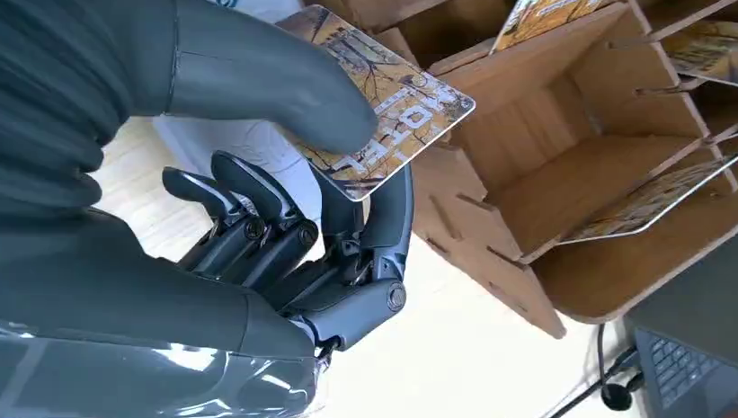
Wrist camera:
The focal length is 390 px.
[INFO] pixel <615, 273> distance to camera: 0.16 meters.
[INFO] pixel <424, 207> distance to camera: 0.21 meters.
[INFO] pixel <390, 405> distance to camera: 0.32 meters.
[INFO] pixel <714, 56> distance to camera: 0.19 meters.
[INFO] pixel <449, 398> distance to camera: 0.34 meters.
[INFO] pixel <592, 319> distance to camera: 0.15 meters.
